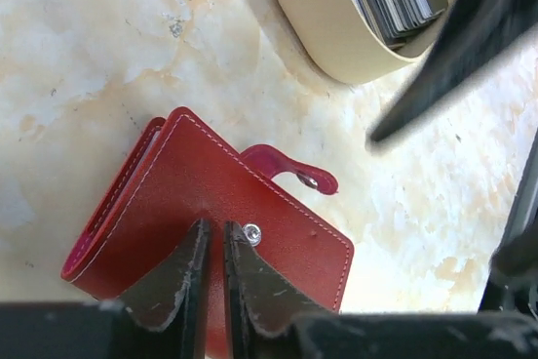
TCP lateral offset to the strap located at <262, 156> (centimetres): right by 2
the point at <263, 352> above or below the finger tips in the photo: below
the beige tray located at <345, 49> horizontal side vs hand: right
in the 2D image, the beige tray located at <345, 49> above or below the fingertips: above
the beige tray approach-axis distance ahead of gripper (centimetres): 11
